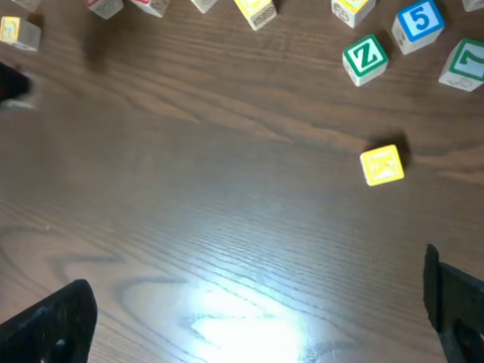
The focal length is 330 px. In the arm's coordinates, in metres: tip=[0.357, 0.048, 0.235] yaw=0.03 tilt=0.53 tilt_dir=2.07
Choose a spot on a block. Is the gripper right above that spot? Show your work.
Block: pixel (472, 59)
Where the gripper would land: (315, 224)
Offset right in the image ≈ 0.131 m
Offset up in the image ≈ 0.141 m
Image right, in the arm's axes = (cos(yaw), sin(yaw)) = (cos(0.03), sin(0.03)) = (1.000, 0.030)
Image up, in the arm's axes = (-sin(yaw), cos(yaw)) = (-0.030, 1.000)
Move = offset right × image right + offset up × image up = 0.131 × (1.000, 0.030) + 0.141 × (-0.030, 1.000) = (0.127, 0.145) m
Goal = tip + move = (0.357, 0.048) + (0.127, 0.145) = (0.484, 0.193) m
Length of the move = √(0.127² + 0.145²) = 0.193 m
Lined up (within 0.02 m)? 0.193 ≥ 0.02, so no
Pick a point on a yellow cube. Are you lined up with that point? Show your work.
Yellow cube: pixel (380, 159)
Where the gripper would land: (315, 224)
Offset right in the image ≈ 0.059 m
Offset up in the image ≈ 0.061 m
Image right, in the arm's axes = (cos(yaw), sin(yaw)) = (cos(0.03), sin(0.03)) = (1.000, 0.030)
Image up, in the arm's axes = (-sin(yaw), cos(yaw)) = (-0.030, 1.000)
Move = offset right × image right + offset up × image up = 0.059 × (1.000, 0.030) + 0.061 × (-0.030, 1.000) = (0.057, 0.063) m
Goal = tip + move = (0.357, 0.048) + (0.057, 0.063) = (0.414, 0.111) m
Length of the move = √(0.057² + 0.063²) = 0.085 m
Lined up (within 0.02 m)? 0.085 ≥ 0.02, so no
